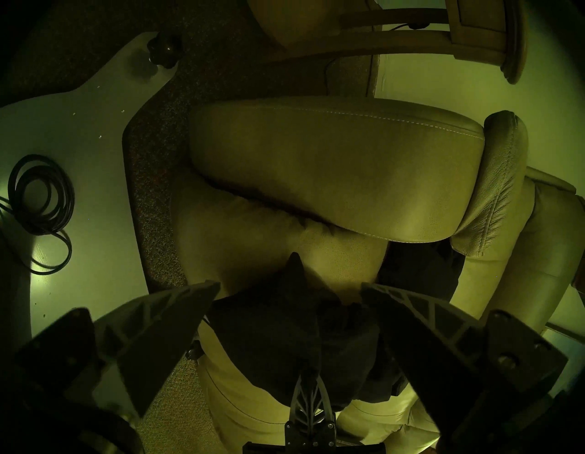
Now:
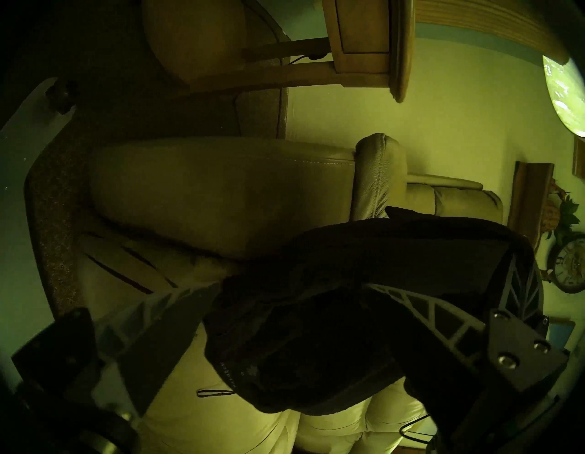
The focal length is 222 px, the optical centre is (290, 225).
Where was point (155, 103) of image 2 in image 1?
[250, 68]
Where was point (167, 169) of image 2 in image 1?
[280, 129]
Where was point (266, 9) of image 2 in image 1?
out of view
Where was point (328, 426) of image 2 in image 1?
[373, 411]
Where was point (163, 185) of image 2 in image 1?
[274, 145]
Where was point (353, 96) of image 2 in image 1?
[451, 70]
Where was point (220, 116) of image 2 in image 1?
[311, 84]
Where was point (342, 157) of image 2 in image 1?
[475, 129]
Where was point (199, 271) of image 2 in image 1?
[306, 234]
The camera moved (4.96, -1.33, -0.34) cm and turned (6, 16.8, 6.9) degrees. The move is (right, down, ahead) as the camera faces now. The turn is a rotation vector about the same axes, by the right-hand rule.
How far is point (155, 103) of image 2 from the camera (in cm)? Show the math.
In image 1: (250, 68)
Lens distortion: too large to triangulate
Depth ≈ 55.9 cm
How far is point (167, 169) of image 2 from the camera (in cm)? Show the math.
In image 1: (280, 129)
Lens distortion: too large to triangulate
Depth ≈ 25.8 cm
